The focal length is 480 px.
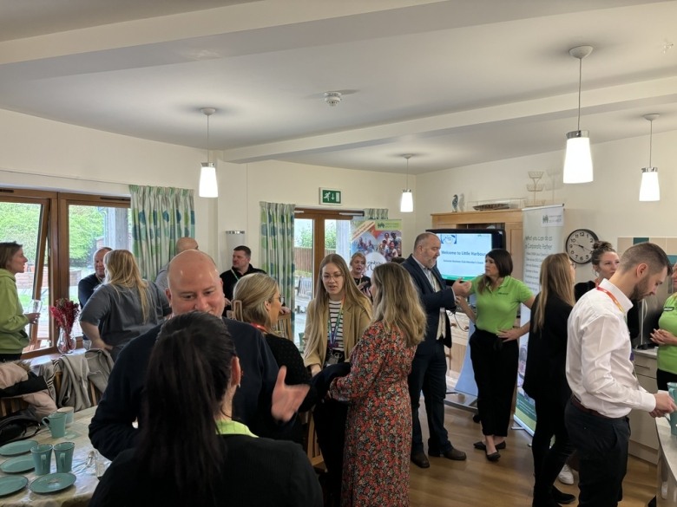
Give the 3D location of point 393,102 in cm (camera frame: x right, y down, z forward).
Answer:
(42, -116, 366)

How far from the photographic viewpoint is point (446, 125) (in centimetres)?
399

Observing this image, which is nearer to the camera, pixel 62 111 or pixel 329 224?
pixel 62 111

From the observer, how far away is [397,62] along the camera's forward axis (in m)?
2.82

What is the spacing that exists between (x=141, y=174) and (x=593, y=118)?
14.2 feet

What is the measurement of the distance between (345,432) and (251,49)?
1.91 metres

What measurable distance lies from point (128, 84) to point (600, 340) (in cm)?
315

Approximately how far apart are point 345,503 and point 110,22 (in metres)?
2.61

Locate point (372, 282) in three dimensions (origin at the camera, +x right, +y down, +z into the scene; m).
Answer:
(0.18, 0.15, 2.49)

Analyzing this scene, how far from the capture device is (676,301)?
3.12 meters

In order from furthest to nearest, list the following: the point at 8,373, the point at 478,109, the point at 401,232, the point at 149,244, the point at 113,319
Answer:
the point at 401,232, the point at 149,244, the point at 478,109, the point at 113,319, the point at 8,373

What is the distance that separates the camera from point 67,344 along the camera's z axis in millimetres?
3064

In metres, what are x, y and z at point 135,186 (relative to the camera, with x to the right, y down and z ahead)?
(-2.08, -0.68, 4.89)

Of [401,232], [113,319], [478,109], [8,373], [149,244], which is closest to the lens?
[8,373]

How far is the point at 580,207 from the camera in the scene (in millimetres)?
5434

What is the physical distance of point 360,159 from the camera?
6148 mm

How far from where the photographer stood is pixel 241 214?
5883 millimetres

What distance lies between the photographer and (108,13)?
7.22 feet

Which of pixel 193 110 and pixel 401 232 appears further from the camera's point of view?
pixel 401 232

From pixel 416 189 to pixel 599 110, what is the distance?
14.4 feet

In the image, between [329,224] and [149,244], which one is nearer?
[149,244]

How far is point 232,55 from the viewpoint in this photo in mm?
2336

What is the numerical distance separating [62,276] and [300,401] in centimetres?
393
